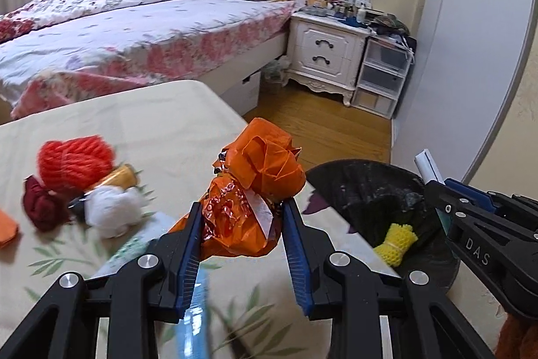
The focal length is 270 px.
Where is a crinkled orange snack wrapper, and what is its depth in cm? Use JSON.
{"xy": [259, 161], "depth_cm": 10.8}
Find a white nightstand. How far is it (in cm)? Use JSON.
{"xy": [326, 50], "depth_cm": 169.2}
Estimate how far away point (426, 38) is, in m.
1.189
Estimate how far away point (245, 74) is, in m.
1.419
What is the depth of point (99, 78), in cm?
56.3
